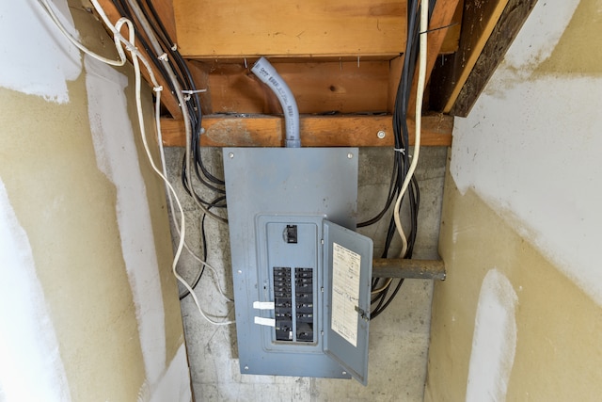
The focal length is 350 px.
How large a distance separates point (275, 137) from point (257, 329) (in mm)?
665

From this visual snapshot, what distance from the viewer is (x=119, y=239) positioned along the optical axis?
938 millimetres

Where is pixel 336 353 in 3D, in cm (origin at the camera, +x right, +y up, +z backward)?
(12, -51, -116)

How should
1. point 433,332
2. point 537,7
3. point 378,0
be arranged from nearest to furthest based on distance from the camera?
point 537,7, point 378,0, point 433,332

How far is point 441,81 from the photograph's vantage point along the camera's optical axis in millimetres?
1082

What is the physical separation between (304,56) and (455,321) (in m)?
0.95

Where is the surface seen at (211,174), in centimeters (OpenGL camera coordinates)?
(-32, 9, -123)

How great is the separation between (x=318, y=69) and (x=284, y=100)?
0.22m

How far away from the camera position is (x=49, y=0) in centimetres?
70

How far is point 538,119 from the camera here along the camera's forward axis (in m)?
0.66

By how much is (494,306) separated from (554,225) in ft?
1.11

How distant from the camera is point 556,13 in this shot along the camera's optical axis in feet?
2.00

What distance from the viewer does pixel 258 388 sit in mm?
1553

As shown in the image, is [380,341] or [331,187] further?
[380,341]

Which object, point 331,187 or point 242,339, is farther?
point 242,339

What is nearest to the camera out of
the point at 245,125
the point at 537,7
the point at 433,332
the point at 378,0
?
the point at 537,7

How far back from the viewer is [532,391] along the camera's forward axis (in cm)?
68

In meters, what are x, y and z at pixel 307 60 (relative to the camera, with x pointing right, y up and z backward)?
(0.02, 0.45, -1.11)

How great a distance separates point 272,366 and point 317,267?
440mm

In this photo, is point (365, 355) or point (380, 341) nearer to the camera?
point (365, 355)

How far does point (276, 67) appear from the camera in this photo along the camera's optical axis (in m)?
1.17

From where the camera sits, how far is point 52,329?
0.69 metres

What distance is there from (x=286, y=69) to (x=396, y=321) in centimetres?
104
